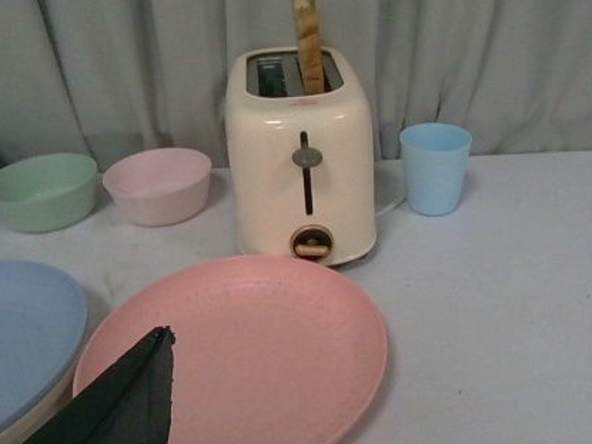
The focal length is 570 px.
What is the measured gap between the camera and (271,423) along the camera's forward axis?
0.405 m

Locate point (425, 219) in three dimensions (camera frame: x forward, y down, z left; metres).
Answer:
(0.626, -0.003, -0.145)

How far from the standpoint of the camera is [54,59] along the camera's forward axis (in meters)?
0.675

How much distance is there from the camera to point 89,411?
3.14 inches

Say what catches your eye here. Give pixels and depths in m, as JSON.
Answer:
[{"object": "pink plate", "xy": [243, 363], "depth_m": 0.457}]

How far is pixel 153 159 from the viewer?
2.339ft

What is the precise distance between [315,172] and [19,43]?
395 millimetres

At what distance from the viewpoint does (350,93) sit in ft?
1.644

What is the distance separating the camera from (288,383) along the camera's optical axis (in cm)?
43.6

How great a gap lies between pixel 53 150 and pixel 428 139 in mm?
469

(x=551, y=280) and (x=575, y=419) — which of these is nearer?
(x=575, y=419)

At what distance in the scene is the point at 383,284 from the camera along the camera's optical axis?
21.15 inches

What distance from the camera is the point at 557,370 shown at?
431mm

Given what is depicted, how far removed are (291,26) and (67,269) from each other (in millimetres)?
355

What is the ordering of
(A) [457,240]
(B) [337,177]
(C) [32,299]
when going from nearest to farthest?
(B) [337,177] → (C) [32,299] → (A) [457,240]

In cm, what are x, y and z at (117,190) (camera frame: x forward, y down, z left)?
(67.6, -3.7, 20.7)

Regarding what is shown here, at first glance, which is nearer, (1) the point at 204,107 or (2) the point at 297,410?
(2) the point at 297,410

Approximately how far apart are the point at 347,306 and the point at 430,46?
0.336 m
